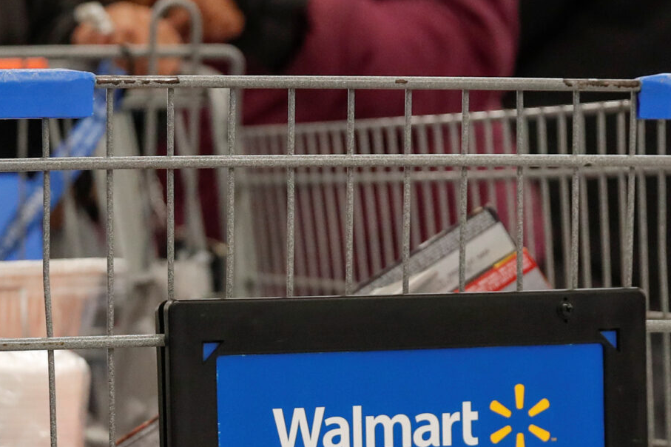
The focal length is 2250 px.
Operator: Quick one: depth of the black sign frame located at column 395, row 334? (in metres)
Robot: 1.40 m
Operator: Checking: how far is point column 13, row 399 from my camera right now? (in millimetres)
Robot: 1551 mm
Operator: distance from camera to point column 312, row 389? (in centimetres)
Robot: 139 cm
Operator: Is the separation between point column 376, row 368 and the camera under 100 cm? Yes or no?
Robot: no
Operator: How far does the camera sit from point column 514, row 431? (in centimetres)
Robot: 143 cm
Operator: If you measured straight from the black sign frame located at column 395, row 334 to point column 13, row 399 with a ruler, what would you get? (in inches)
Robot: 11 in
